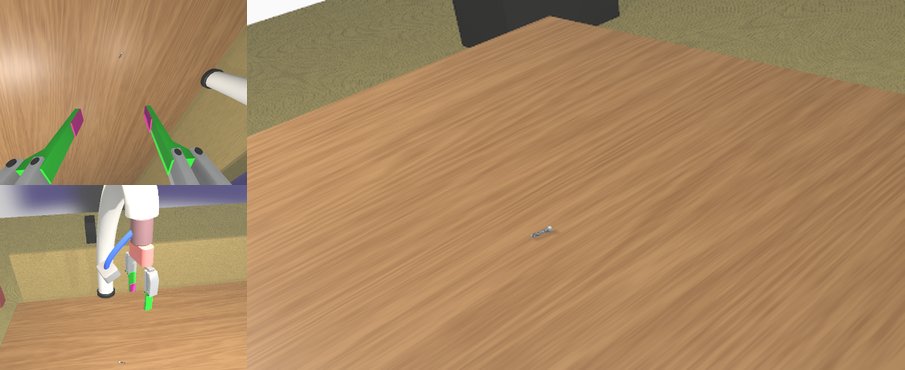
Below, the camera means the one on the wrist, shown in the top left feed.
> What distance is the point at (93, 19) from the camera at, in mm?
307 mm
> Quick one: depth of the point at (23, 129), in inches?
18.6 in
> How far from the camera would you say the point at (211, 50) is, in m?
0.381 m
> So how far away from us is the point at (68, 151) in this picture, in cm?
57.0 cm
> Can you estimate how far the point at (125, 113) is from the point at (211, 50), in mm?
448 mm
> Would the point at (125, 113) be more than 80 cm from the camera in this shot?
no
